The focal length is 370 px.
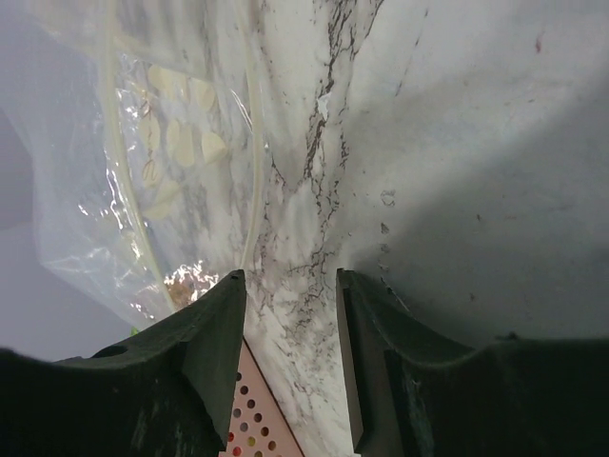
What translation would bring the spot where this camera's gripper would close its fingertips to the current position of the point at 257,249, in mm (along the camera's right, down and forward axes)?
(-26, -7, 91)

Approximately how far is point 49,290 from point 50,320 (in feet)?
0.204

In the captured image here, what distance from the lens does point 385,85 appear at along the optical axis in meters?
0.097

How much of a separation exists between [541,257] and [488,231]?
1.3 centimetres

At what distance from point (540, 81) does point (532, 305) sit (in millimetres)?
49

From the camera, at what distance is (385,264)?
5.03 inches

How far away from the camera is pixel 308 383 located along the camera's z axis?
26.0cm

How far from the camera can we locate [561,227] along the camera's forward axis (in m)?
0.073

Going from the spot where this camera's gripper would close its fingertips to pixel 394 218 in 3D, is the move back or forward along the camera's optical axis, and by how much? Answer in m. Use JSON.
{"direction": "back", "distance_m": 0.034}

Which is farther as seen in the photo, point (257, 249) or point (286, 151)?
point (257, 249)

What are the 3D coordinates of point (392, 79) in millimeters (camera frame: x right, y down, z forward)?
(22, -39, 95)

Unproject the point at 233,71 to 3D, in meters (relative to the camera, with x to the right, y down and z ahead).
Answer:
(-0.034, -0.073, 0.170)

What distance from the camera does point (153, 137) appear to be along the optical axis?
39.2cm

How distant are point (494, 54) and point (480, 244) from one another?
43mm

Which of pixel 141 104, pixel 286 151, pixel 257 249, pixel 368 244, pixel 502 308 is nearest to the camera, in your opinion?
pixel 502 308

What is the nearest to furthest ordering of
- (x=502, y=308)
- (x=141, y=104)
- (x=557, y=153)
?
(x=557, y=153) < (x=502, y=308) < (x=141, y=104)

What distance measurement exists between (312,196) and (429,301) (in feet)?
0.207

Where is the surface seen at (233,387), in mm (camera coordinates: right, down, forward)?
(-25, 53, 126)

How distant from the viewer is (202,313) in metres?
0.098

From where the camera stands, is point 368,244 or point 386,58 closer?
point 386,58

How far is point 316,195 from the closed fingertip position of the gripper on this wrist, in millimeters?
35

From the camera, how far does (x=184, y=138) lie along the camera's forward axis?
291mm

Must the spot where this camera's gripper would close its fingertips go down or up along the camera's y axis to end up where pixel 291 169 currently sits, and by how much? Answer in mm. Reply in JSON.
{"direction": "up", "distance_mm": 46}

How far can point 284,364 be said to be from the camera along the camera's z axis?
0.969 feet

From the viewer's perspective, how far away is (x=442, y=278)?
0.350ft

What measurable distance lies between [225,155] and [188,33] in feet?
0.221

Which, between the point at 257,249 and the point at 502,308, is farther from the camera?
the point at 257,249
